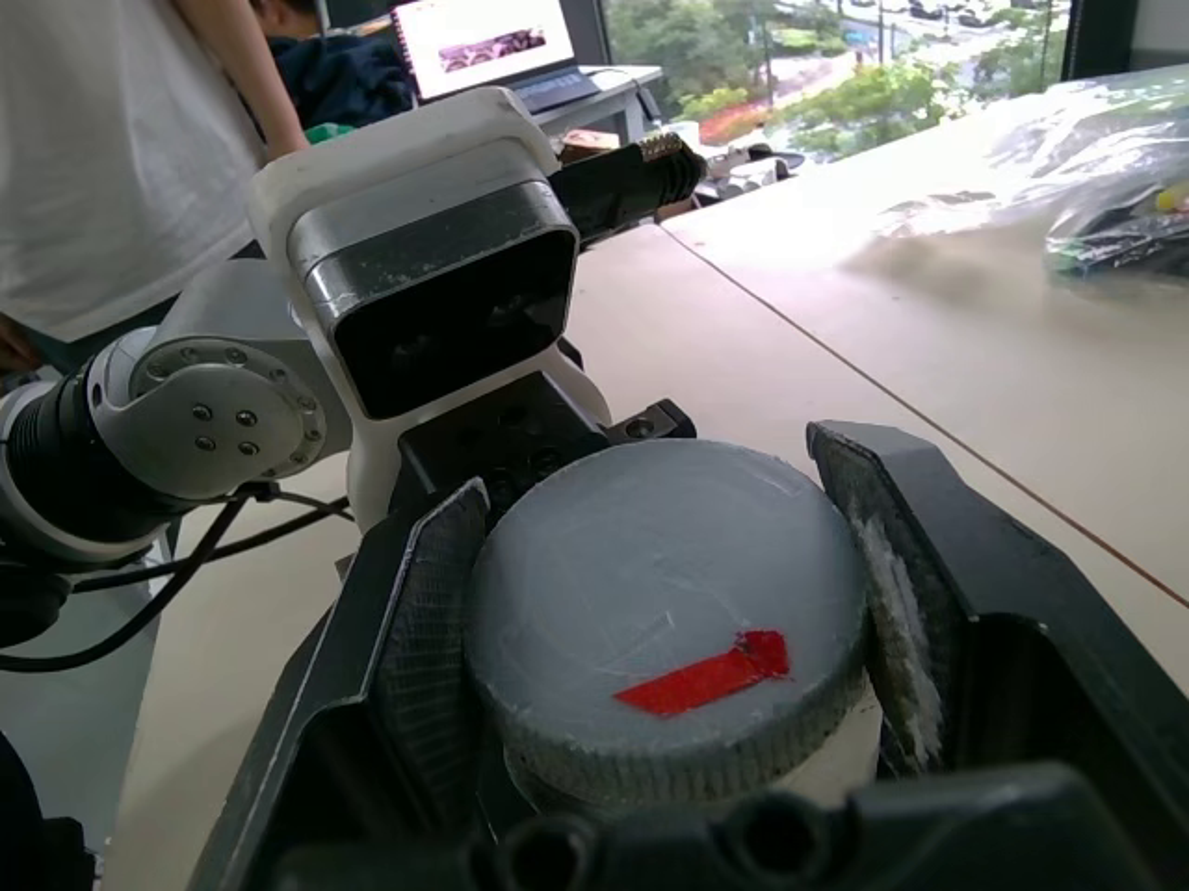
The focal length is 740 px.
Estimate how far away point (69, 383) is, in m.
0.220
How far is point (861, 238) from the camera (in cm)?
55.3
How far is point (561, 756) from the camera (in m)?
0.074
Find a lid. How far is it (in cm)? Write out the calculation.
Pixel: (667, 615)
Edge pixels: (469, 629), (867, 616)
Apparent span = sqrt((867 - 469)**2 + (629 - 616)**2) = 398 px
Physical span ~ 4.4 cm
Depth = focal length * physical span / apparent span = 740 * 4.4 / 398 = 8.2 cm
